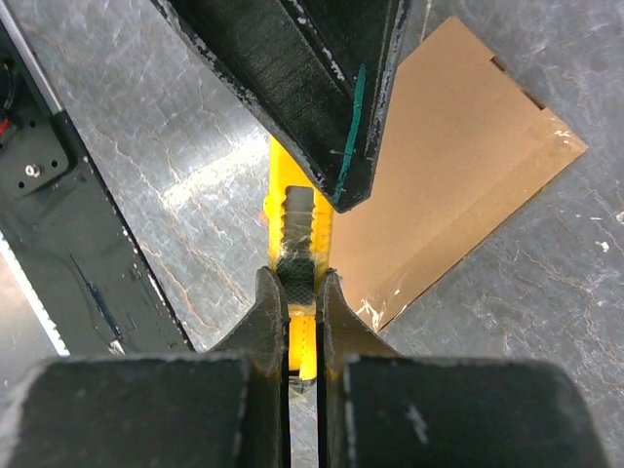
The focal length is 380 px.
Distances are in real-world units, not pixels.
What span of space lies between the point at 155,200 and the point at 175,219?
25mm

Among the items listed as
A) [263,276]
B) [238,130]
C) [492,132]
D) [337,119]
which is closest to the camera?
[337,119]

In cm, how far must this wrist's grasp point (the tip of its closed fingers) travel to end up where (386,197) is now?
15.0

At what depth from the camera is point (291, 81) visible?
0.324 ft

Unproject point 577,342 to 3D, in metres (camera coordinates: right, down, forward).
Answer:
(0.217, 0.088, 0.306)

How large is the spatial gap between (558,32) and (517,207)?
138 millimetres

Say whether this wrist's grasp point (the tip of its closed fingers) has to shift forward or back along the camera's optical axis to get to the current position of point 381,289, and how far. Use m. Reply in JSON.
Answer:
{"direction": "forward", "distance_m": 0.138}

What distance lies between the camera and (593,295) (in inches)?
11.82

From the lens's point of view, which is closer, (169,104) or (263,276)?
(263,276)

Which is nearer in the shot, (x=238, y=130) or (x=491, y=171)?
(x=491, y=171)

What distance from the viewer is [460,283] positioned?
1.028 ft

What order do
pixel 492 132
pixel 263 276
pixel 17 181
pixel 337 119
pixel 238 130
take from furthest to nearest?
pixel 17 181 > pixel 238 130 > pixel 492 132 > pixel 263 276 > pixel 337 119

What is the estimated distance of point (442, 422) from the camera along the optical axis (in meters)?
0.03

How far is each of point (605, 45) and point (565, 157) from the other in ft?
0.33

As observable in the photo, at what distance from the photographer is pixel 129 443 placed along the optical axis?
0.098 feet

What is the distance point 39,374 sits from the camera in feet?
0.11

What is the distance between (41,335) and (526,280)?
17.74 inches

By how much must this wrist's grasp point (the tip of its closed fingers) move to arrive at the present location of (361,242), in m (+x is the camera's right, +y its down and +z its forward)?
(0.040, -0.012, 0.137)

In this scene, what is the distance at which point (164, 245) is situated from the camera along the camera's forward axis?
0.34 m

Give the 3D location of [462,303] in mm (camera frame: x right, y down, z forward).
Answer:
(126, 57, 315)

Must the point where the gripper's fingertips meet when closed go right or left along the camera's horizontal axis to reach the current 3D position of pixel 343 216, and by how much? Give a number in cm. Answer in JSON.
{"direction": "right", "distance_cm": 2.7}

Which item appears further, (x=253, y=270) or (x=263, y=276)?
(x=253, y=270)

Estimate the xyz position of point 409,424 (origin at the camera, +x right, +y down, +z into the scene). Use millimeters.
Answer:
(9, 16, 33)

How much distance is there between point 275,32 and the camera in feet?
0.30

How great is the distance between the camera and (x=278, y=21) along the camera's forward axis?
91mm

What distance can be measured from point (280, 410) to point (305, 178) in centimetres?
7.2

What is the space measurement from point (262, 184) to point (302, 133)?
0.733 ft
